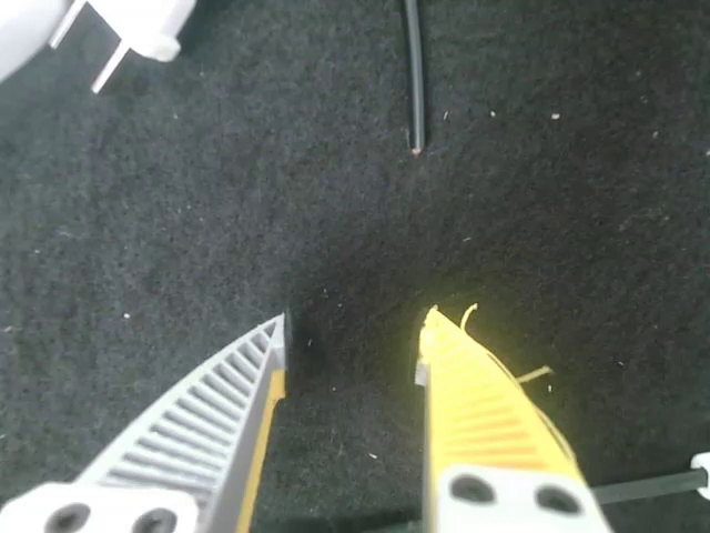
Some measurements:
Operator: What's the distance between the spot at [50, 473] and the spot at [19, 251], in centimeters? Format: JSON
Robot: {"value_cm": 5.8}
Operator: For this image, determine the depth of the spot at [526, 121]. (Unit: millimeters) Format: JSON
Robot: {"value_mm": 121}
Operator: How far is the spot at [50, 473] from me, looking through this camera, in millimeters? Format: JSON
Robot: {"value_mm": 130}
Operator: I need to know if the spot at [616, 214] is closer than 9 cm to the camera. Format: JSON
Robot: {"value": false}
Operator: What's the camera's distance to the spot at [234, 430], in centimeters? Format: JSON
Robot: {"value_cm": 8.7}
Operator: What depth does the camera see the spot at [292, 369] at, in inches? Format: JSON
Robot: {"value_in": 5.1}
